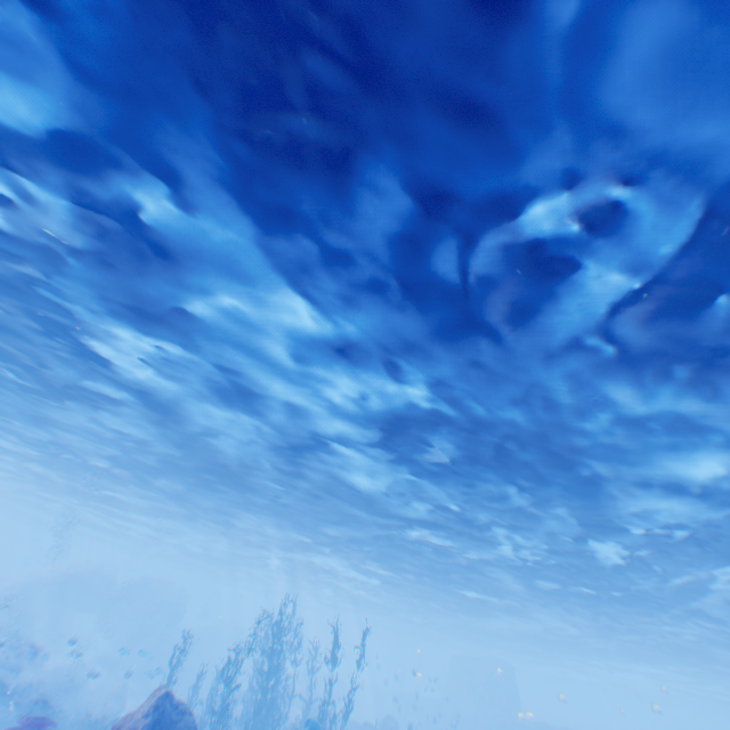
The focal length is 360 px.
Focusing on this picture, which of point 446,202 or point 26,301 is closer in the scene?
point 446,202

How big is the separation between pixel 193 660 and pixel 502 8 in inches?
2216

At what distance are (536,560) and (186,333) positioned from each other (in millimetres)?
20570

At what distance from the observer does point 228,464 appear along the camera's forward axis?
18859mm

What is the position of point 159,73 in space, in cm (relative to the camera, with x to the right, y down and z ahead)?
(-339, -480, 602)

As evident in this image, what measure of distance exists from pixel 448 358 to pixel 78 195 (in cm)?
947

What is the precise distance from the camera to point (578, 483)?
12.8 meters

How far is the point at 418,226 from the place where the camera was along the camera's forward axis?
23.1 feet

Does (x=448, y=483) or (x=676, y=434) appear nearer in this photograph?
(x=676, y=434)

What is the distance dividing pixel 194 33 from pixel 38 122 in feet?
13.5

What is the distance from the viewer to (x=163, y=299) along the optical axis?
10.2 m

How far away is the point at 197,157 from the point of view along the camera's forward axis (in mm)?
6949

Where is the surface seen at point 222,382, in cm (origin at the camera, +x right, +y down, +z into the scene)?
(-502, 62, 1289)

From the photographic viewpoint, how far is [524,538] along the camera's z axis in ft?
58.3

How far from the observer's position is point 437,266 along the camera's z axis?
299 inches

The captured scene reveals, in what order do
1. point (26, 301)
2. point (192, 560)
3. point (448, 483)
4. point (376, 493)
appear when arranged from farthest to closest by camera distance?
point (192, 560)
point (376, 493)
point (448, 483)
point (26, 301)

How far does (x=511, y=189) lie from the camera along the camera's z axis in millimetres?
6191

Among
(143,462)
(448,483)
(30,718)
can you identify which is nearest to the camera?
(30,718)

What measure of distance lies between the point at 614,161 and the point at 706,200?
162cm

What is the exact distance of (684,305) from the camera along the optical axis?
7066 millimetres

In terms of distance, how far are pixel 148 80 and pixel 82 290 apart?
7011 millimetres

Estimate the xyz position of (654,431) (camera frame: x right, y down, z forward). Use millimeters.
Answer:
(7903, 1824, 9977)
